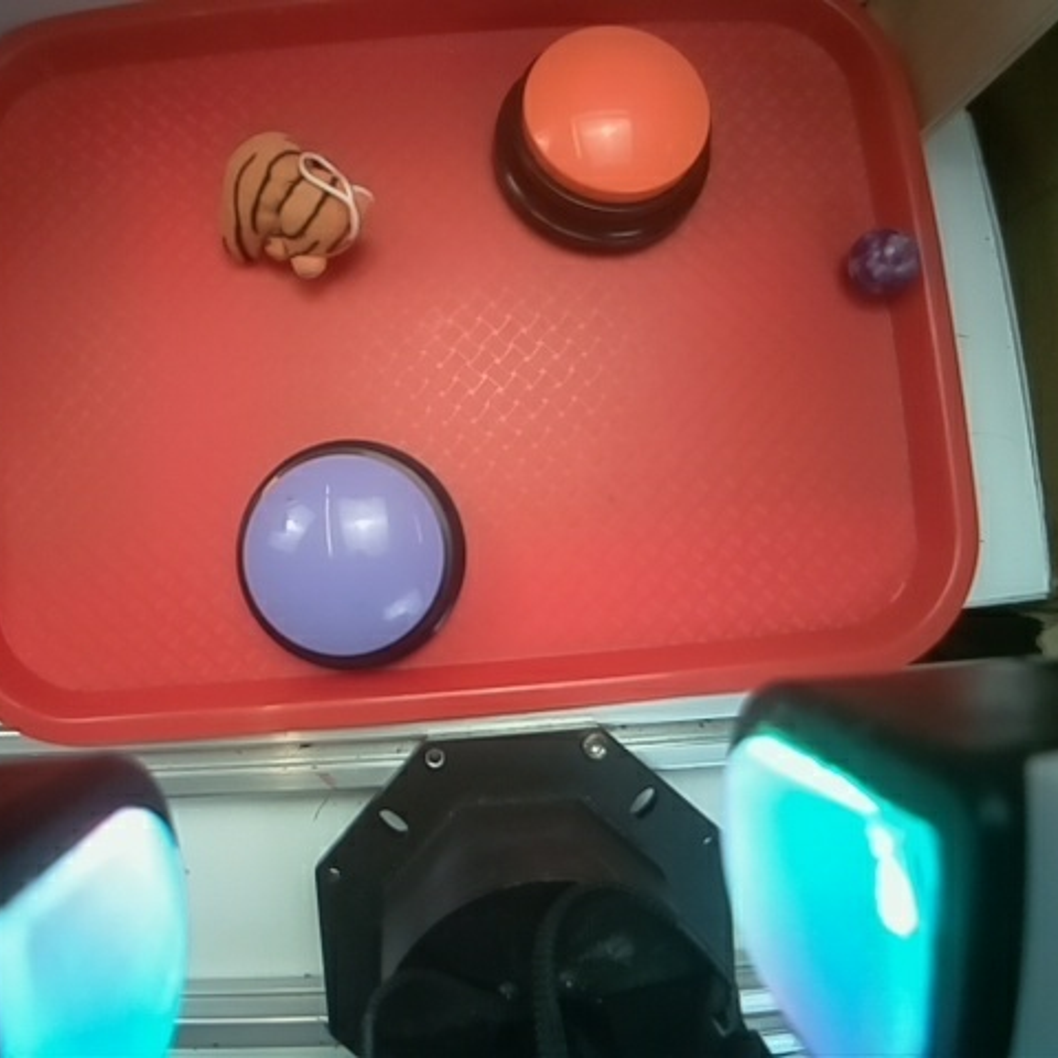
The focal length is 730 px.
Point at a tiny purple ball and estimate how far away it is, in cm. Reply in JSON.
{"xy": [882, 263], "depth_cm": 27.8}
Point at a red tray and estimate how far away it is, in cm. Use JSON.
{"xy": [673, 508], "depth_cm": 29.0}
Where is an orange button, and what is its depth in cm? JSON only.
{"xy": [607, 115], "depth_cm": 25.9}
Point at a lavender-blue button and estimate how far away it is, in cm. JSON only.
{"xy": [347, 549], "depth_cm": 24.6}
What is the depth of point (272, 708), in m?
0.275
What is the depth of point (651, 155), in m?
0.261
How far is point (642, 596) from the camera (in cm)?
28.9
